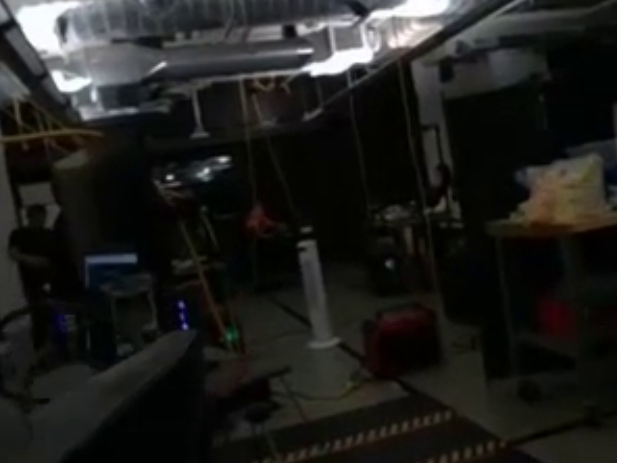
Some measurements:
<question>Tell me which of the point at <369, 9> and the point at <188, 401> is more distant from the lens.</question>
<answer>point at <369, 9></answer>
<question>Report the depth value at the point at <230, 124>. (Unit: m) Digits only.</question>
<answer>5.88</answer>
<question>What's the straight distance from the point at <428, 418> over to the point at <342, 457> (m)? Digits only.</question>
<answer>0.56</answer>
